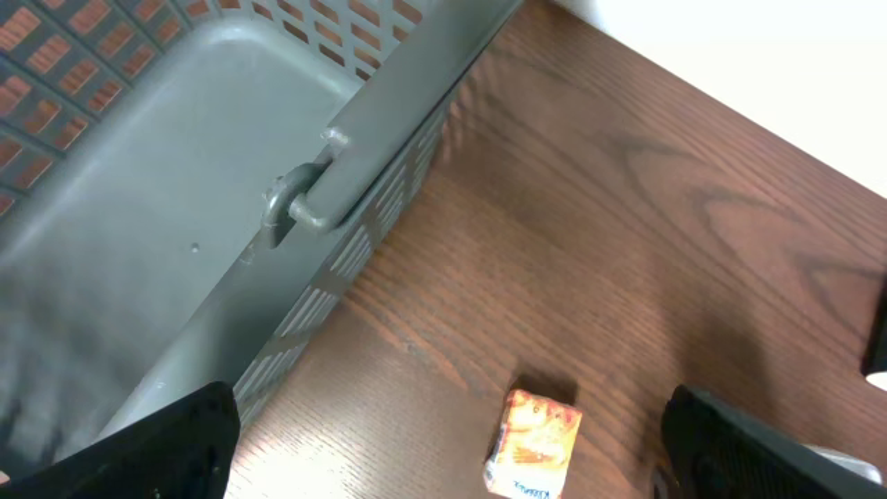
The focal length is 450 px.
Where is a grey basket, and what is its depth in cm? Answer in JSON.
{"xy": [180, 269], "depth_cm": 35.7}
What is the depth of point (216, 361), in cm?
15.1
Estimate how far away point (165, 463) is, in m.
0.076
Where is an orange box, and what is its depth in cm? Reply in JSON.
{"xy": [528, 463], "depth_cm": 32.2}
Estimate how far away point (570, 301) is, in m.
0.380
